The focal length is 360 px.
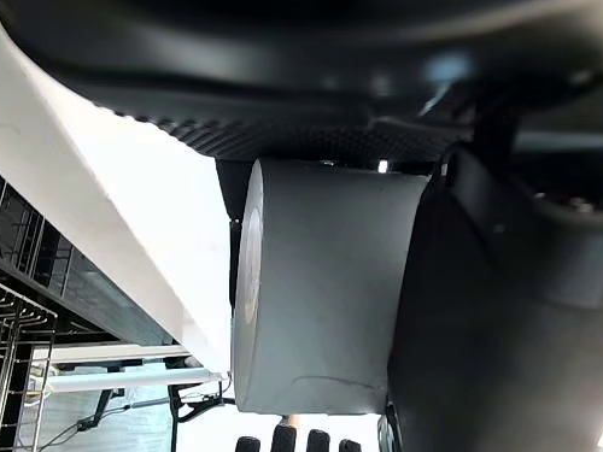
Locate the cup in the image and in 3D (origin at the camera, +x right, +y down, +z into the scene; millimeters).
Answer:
(328, 282), at (6, 12, 72)

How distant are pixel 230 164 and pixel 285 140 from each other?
2.7 cm

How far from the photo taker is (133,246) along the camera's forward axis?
225 mm

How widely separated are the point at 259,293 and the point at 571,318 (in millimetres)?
52

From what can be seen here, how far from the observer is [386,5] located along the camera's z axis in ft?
0.133

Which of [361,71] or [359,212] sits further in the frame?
[359,212]

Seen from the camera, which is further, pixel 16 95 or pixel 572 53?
pixel 16 95

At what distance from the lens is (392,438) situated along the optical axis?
0.216 ft

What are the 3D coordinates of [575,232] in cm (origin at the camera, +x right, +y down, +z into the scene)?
(3.1, 0.1, 3.8)

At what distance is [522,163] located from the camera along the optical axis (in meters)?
0.044

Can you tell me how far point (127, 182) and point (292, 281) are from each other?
15.0cm

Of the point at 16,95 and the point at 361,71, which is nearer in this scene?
the point at 361,71

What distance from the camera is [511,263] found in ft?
0.142

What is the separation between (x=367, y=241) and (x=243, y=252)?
3.5 centimetres

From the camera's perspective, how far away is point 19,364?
1.900ft

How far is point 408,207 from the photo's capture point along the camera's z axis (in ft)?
0.249

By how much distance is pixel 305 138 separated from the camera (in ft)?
0.252

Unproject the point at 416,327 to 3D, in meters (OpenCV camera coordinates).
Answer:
(0.020, 0.018, 0.059)
